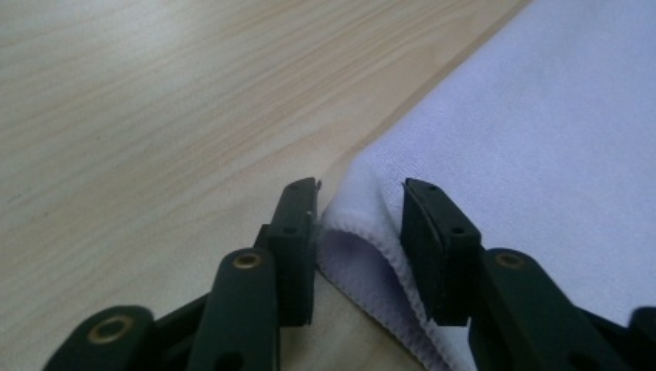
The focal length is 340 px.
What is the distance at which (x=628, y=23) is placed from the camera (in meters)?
0.206

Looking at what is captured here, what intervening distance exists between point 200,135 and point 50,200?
0.166ft

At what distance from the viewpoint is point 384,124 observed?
0.140 meters

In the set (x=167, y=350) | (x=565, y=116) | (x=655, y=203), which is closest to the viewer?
(x=167, y=350)

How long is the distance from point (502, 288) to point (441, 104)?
0.097 meters

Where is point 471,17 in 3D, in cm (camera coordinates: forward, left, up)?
(18.6, -8.1, 9.3)

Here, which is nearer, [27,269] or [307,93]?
[27,269]

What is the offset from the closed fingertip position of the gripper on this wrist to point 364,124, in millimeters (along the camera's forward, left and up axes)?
(27, -5, 32)

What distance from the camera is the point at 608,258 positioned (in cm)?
11.2

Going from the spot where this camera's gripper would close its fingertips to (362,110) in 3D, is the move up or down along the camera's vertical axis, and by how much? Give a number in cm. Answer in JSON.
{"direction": "up", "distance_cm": 3.8}

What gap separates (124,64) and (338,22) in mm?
98

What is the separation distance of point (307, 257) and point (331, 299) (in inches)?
1.05

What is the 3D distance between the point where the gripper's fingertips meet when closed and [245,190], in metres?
0.040

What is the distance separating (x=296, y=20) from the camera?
0.162 m

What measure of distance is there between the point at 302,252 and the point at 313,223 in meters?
0.013

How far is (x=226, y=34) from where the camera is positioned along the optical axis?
0.150 m

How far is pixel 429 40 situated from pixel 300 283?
0.487 ft

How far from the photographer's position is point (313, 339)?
0.325 ft

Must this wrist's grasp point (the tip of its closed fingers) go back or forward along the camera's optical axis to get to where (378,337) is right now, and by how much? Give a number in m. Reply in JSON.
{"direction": "back", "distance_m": 0.020}

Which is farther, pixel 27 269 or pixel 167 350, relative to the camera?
pixel 27 269

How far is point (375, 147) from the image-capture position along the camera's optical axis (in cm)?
12.0

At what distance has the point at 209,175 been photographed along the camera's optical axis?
0.385 feet

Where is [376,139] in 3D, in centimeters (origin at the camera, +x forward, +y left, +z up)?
(13.0, -1.9, 1.7)

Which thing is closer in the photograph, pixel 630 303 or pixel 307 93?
pixel 630 303

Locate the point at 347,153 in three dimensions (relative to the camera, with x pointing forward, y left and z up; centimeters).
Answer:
(13.0, -0.8, 1.2)

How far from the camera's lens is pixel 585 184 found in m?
0.134

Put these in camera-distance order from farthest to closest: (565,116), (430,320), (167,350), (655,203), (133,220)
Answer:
(565,116) → (655,203) → (133,220) → (430,320) → (167,350)
